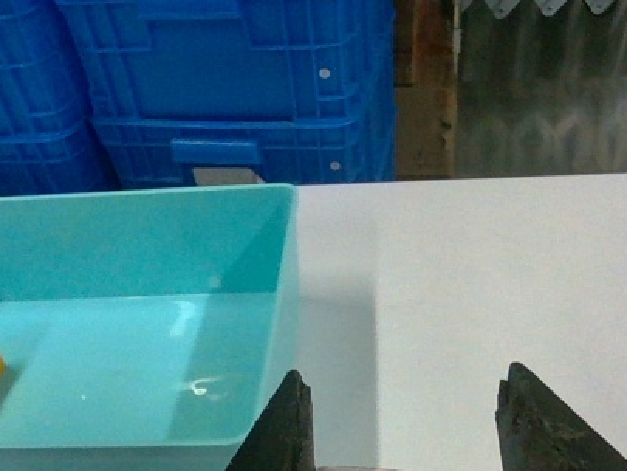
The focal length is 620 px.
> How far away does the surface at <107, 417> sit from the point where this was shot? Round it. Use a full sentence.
The surface at <107, 417> is at a depth of 0.43 metres.
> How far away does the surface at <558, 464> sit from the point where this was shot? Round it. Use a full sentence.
The surface at <558, 464> is at a depth of 0.07 metres.
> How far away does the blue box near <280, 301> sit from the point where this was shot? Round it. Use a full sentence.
The blue box near <280, 301> is at a depth of 0.37 metres.
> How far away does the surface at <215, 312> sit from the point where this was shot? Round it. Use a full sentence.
The surface at <215, 312> is at a depth of 0.51 metres.
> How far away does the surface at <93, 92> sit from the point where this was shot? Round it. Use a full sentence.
The surface at <93, 92> is at a depth of 0.72 metres.
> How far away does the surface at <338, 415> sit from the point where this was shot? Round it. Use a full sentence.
The surface at <338, 415> is at a depth of 0.42 metres.
